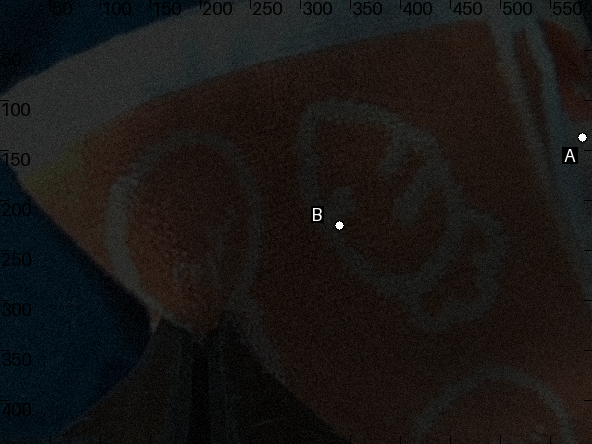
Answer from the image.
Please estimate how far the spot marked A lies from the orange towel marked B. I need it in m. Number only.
0.11
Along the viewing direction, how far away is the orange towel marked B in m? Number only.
0.15
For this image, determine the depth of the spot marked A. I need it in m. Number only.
0.22
